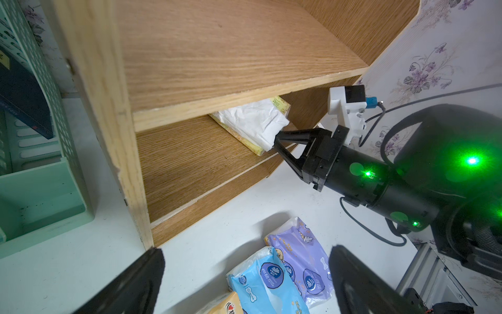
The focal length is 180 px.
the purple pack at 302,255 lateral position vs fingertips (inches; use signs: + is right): 4
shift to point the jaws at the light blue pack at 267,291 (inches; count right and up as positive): [1, -10]
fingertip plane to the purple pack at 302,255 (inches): 7
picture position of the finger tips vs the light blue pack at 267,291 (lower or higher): higher
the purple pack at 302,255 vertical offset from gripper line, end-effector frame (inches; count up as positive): -9
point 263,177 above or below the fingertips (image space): above
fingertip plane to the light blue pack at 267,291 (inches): 4
